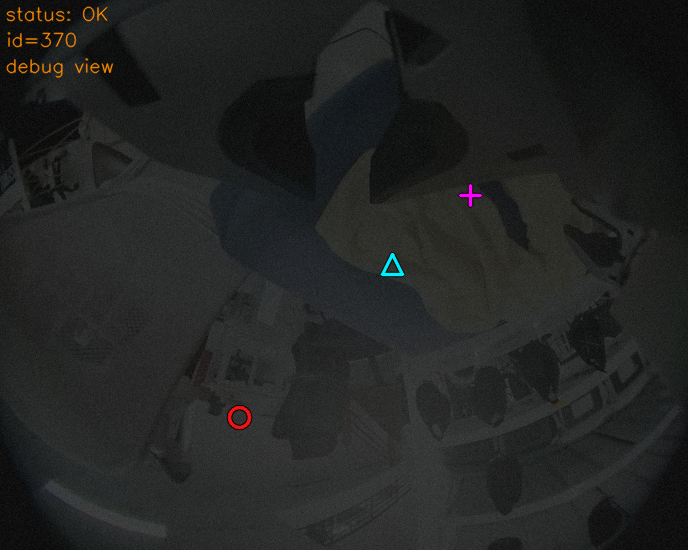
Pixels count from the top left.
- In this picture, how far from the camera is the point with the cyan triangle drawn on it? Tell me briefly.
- 17.6 cm from the camera.
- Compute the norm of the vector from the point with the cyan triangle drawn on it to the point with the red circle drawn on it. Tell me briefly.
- Best guess: 406.1 cm.
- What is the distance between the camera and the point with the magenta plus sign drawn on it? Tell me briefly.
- About 11.8 cm.
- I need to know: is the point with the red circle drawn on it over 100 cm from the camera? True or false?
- true
